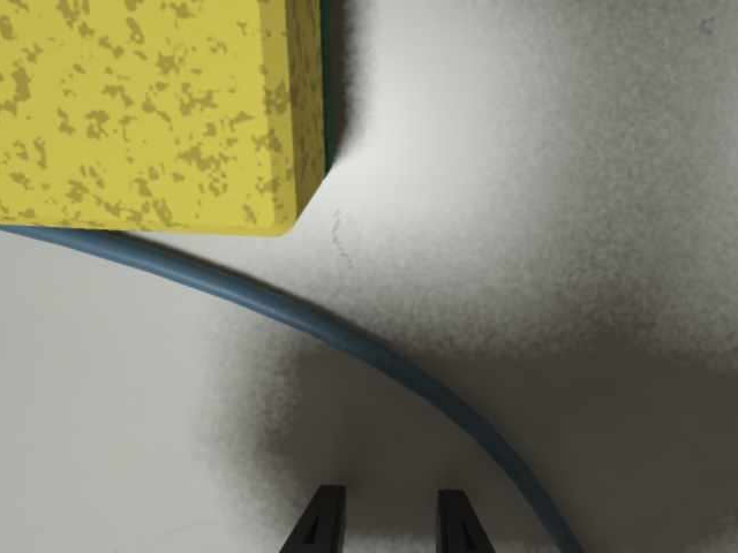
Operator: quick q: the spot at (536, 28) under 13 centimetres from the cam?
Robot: Yep.
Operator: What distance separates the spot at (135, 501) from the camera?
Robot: Roughly 12.5 centimetres from the viewpoint.
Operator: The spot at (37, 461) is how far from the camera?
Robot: Approximately 12.3 centimetres.
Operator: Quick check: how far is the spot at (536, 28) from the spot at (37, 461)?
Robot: About 12.7 centimetres.
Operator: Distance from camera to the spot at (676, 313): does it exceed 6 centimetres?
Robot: Yep.
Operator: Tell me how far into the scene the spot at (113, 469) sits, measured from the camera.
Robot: Estimated at 12.2 centimetres.
